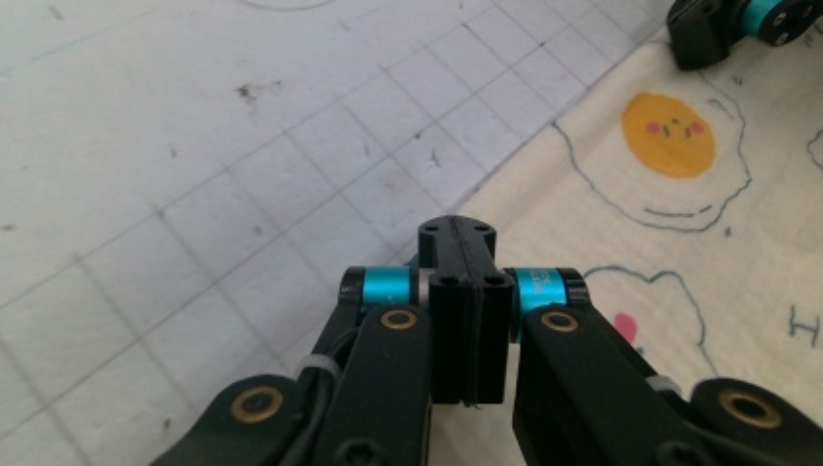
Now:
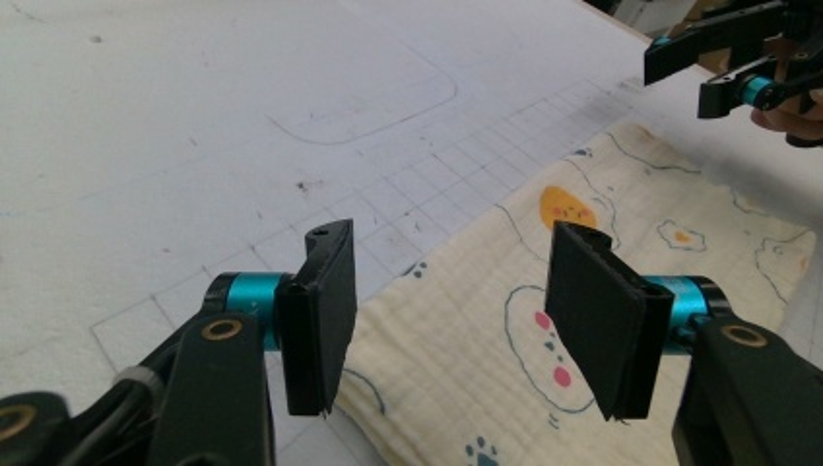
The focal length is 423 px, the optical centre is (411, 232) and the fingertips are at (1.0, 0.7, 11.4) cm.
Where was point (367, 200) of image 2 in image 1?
[355, 114]
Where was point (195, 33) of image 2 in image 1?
out of view
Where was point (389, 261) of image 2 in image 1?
[387, 224]
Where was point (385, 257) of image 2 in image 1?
[381, 217]
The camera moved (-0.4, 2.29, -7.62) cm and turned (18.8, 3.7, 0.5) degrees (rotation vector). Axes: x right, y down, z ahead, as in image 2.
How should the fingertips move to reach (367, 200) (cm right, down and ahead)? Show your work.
Same point in image 1: (355, 114)
Lens distortion: small
Corrected for the turn = (355, 114) rotated by (-18.8, -3.7, -0.5) degrees = (329, 256)
Parallax in y = 256 - 200 = 56 px
Pixels from centre = 256 - 232 = 24 px
Depth = (focal length * move down - pixels from centre * move ahead) / parallax = (423 * 2.29 - 24 * (-7.62)) / 56 = (968.67 - (-182.88)) / 56 = 1151.55 / 56 = 20.6 cm
Right of the camera = (x - centre x) * depth / focal length = (367 - 411) * 20.6 / 423 = -2.1 cm
Down from the camera = (y - centre y) * depth / focal length = (200 - 232) * 20.6 / 423 = -1.6 cm
Offset = (right, down, depth) - fingertips = (-2.1, -1.6, 20.6) - (1.0, 0.7, 11.4) = (-3.1, -2.3, 9.2) cm
Between the fingers? no
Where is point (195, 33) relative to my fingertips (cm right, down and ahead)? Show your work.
Same point in image 1: out of view, so can't triangulate
Estimated depth ≈ 26.4 cm
Right of the camera ≈ -13.7 cm
Down from the camera ≈ -12.6 cm
Offset = (right, down, depth) - fingertips = (-13.7, -12.6, 26.4) - (1.0, 0.7, 11.4) = (-14.7, -13.3, 15.0) cm
Between the fingers? no
